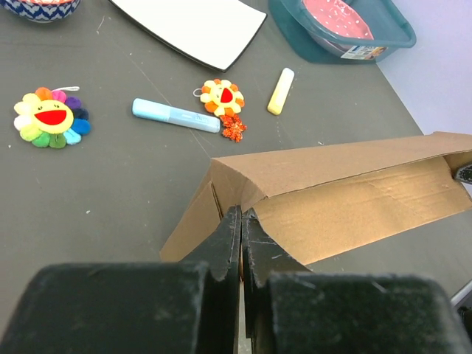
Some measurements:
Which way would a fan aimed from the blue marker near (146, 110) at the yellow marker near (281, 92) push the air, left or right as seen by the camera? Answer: right
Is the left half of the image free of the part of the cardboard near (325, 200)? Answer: yes
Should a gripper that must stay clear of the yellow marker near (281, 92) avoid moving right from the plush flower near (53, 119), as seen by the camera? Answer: yes
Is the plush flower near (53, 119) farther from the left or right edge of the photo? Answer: right
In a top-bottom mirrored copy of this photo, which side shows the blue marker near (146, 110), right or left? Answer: left
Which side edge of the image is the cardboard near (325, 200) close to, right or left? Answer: right
